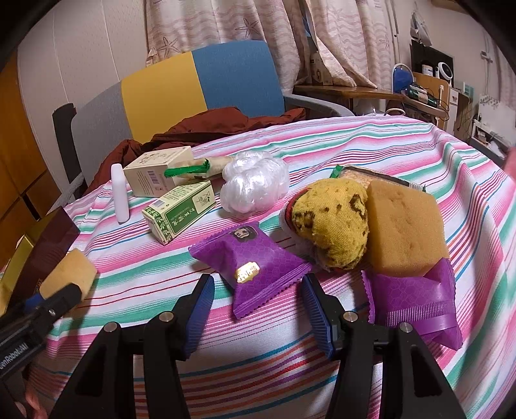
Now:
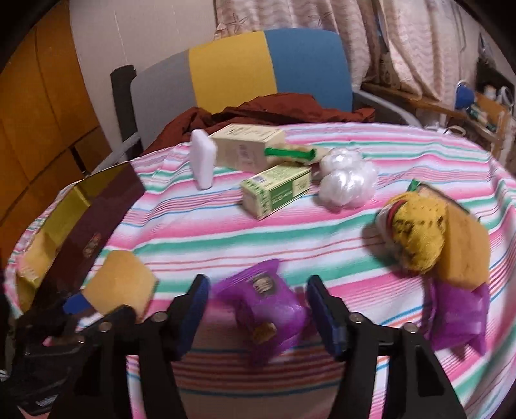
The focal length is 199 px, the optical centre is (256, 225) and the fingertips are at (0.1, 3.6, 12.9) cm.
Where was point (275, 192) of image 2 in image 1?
[173, 213]
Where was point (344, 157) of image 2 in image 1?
[248, 160]
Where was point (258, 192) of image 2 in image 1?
[154, 216]
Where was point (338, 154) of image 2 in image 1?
[240, 158]
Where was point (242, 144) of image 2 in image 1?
[149, 170]
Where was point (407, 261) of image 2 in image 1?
[323, 258]
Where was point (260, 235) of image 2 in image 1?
[165, 259]
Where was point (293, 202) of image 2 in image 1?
[200, 219]
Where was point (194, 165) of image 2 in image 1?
[114, 199]
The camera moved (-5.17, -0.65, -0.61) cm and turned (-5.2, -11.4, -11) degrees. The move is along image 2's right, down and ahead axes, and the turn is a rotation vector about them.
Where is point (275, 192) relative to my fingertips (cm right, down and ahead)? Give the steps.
Match in image 1: (173, 213)
Lens distortion: too large to triangulate
Depth ≈ 18.0 cm
Right of the camera = (x - centre x) * depth / focal length = (275 - 256) * 18.0 / 199 = 1.7 cm
Down from the camera = (y - centre y) * depth / focal length = (192 - 225) * 18.0 / 199 = -3.0 cm
From the fingertips = (right, down, depth) - fingertips = (1.7, -3.0, 18.0) - (0.1, 3.6, 12.9) = (1.6, -6.6, 5.1) cm
Between the fingers? no
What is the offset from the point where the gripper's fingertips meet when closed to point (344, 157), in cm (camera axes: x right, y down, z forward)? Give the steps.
Match in image 1: (248, 160)
Lens distortion: too large to triangulate
Depth ≈ 18.7 cm
Right of the camera ≈ 9.3 cm
Down from the camera ≈ -7.2 cm
From the fingertips = (right, down, depth) - fingertips = (9.3, -7.2, 18.7) - (0.1, 3.6, 12.9) = (9.2, -10.8, 5.8) cm
Between the fingers? no
